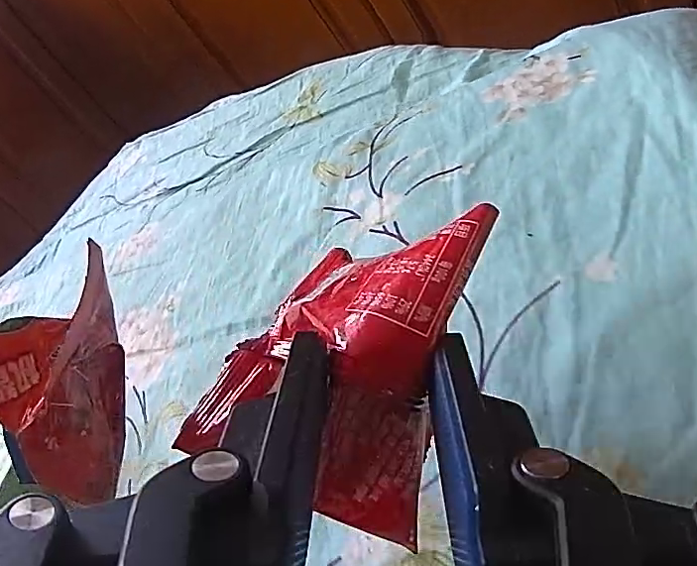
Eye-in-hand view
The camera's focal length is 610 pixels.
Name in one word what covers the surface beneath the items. Cloth
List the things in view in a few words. Red wrappers, floral cloth, black gripper jaws, brown wood
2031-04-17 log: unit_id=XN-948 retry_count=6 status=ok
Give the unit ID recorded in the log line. XN-948
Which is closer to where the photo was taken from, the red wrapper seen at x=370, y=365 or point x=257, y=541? point x=257, y=541
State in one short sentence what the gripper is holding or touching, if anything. The gripper is holding a crumpled red wrapper.
